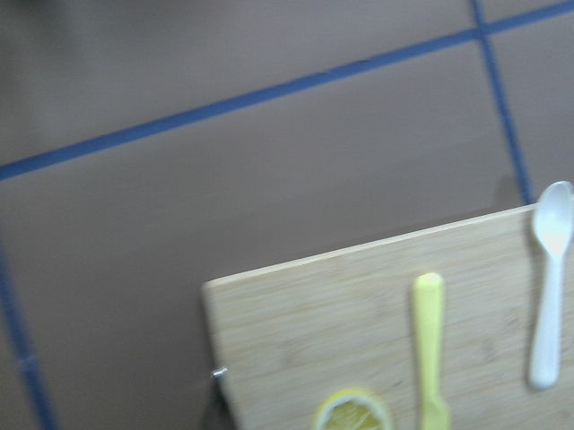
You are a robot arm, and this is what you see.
I'd like the distance from the camera to the surface at 463,212. Round it.
0.34 m
I'd like the distance from the camera to the surface at 65,30. Round it.
0.30 m
I'd like the distance from the camera to the surface at 10,219. Round it.
0.30 m
I'd like the distance from the camera to the surface at 310,78. Round it.
0.32 m
